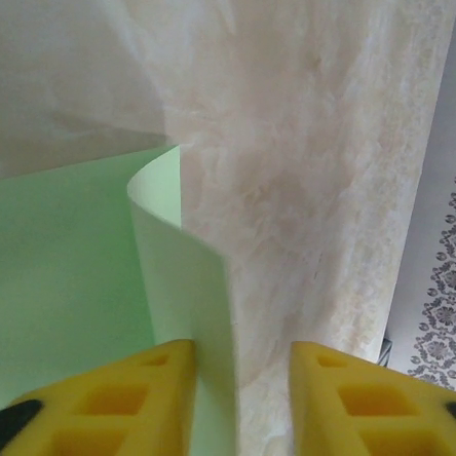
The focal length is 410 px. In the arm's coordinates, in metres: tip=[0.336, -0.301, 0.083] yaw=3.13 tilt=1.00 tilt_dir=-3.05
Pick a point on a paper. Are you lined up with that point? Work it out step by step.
Paper: at (33, 294)
Going straight down, the gripper lands at: (67, 279)
Error right in the picture ~ -0.011 m
Error up in the picture ~ 0.001 m
Picture right, in the arm's axes = (cos(yaw), sin(yaw)) = (cos(3.13), sin(3.13)) = (-1.000, 0.012)
Picture up, in the arm's axes = (-sin(yaw), cos(yaw)) = (-0.012, -1.000)
Move = error right * picture right + error up * picture up = -0.011 * (-1.000, 0.012) + 0.001 * (-0.012, -1.000) = (0.011, -0.001) m
Target = tip + move = (0.336, -0.301) + (0.011, -0.001) = (0.347, -0.302) m
Distance to move = sqrt(0.011**2 + (-0.001)**2) = 0.011 m
Lined up (within 0.02 m)? 0.011 < 0.02, so yes
